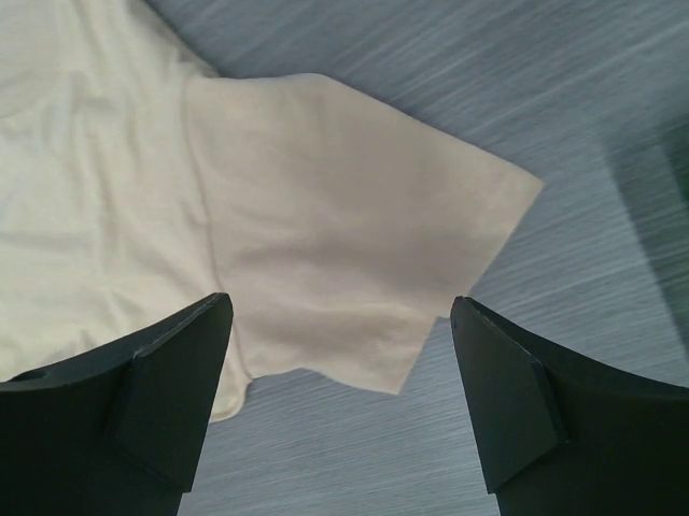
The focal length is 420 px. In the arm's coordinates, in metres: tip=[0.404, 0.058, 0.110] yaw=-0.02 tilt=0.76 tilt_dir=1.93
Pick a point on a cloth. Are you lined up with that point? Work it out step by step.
Cloth: at (164, 183)
Spot straight below the gripper: (395, 262)
Gap right in the image ≈ -0.148 m
Gap up in the image ≈ 0.042 m
Image right, in the arm's axes = (cos(yaw), sin(yaw)) = (cos(-0.02), sin(-0.02)) = (1.000, -0.020)
Image up, in the arm's axes = (-sin(yaw), cos(yaw)) = (0.020, 1.000)
Move = gap right * image right + gap up * image up = -0.148 * (1.000, -0.020) + 0.042 * (0.020, 1.000) = (-0.147, 0.045) m
Target = tip + move = (0.404, 0.058) + (-0.147, 0.045) = (0.257, 0.103) m
Length of the move = sqrt((-0.147)^2 + 0.045^2) = 0.154 m
Lined up (within 0.02 m)? 0.154 >= 0.02, so no
